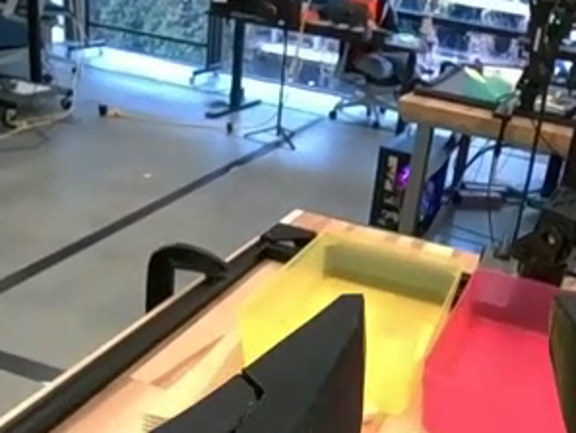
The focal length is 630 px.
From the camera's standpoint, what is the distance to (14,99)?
13.050ft

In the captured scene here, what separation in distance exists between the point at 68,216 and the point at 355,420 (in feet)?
9.767

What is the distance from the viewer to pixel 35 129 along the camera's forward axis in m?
3.980

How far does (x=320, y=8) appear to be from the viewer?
4062 millimetres

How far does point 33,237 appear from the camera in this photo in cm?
271.9

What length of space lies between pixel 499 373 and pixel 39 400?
0.438m

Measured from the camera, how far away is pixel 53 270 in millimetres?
2481

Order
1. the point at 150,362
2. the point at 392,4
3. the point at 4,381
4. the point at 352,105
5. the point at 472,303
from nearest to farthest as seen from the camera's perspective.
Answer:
the point at 150,362 < the point at 472,303 < the point at 4,381 < the point at 392,4 < the point at 352,105

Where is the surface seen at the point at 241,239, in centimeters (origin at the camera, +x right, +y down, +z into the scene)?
(-18.8, 10.3, 284.6)

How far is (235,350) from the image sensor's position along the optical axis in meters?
0.666

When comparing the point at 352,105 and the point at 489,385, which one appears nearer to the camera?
the point at 489,385

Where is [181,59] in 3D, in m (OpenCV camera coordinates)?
(-0.825, -1.267, 5.283)

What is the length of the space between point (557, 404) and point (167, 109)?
4331 millimetres

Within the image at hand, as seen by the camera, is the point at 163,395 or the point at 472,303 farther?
the point at 472,303

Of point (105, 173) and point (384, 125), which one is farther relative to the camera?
point (384, 125)

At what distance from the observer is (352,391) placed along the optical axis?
0.089 metres

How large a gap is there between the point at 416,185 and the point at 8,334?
137.1cm

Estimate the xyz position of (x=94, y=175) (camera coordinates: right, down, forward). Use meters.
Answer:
(-0.950, -0.205, 3.382)

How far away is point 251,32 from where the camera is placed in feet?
16.036

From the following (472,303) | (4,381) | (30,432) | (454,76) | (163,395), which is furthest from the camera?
(454,76)

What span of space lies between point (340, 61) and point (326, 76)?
0.413 meters

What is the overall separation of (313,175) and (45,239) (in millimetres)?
1514

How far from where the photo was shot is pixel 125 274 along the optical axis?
2.485m
